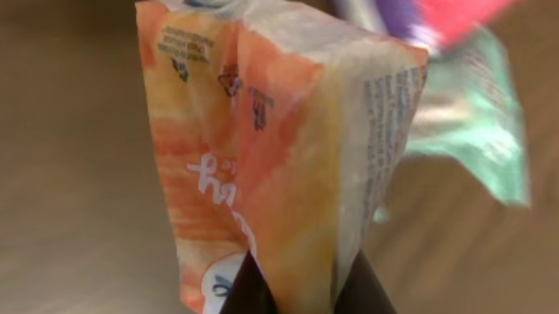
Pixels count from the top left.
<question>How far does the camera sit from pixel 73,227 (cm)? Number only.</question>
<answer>19.3</answer>
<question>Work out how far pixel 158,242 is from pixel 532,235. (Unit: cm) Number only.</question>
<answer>20.7</answer>
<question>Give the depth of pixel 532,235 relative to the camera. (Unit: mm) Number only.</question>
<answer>270</answer>
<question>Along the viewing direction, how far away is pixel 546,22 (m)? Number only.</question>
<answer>0.260</answer>
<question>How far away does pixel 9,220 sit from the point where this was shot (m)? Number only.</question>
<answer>0.185</answer>
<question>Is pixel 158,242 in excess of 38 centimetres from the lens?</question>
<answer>no</answer>
